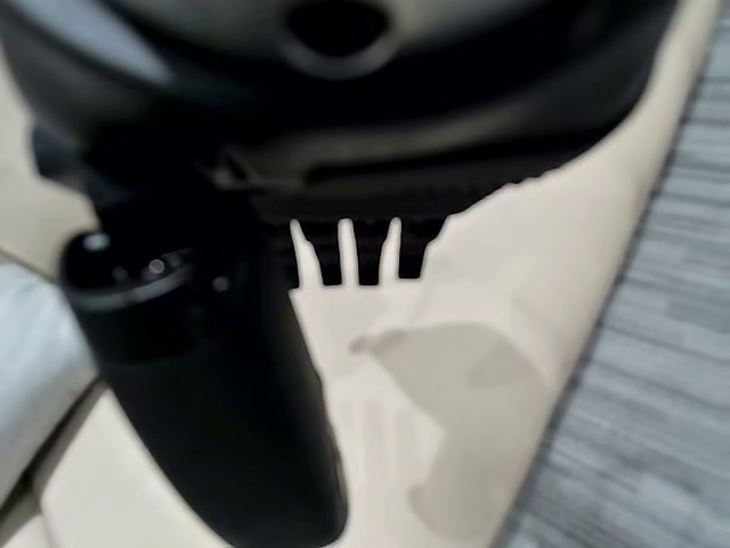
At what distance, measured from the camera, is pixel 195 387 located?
6.5 centimetres

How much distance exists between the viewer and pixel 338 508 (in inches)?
3.86

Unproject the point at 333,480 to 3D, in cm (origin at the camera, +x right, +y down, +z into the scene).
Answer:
(-0.8, 5.3, 9.4)

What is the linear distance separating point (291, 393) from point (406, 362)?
8.52 inches

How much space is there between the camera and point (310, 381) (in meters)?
0.083

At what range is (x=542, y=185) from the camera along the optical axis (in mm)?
302

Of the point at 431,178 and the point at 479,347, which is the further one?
the point at 479,347

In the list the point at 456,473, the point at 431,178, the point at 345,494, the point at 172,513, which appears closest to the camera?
the point at 431,178

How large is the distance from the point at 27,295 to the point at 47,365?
0.327 feet

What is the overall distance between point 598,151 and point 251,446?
349 mm

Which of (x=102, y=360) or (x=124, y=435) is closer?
(x=102, y=360)

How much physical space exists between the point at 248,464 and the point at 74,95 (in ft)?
0.244

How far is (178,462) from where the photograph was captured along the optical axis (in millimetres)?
75

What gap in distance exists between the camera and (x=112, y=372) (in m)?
0.062

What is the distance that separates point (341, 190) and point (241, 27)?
0.091 feet

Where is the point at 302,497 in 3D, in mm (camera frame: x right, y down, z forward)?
(-15, 54, 88)

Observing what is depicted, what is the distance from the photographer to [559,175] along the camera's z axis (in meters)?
0.300

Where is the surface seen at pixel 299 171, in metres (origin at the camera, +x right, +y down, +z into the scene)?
(-0.011, -0.019, 0.057)

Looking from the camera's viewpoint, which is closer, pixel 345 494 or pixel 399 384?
pixel 345 494

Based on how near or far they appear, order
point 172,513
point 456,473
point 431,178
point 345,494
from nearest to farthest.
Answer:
1. point 431,178
2. point 345,494
3. point 456,473
4. point 172,513

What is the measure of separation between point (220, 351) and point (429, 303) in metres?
0.250

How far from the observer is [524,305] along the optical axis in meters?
0.258

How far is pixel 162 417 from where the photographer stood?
6.8 centimetres
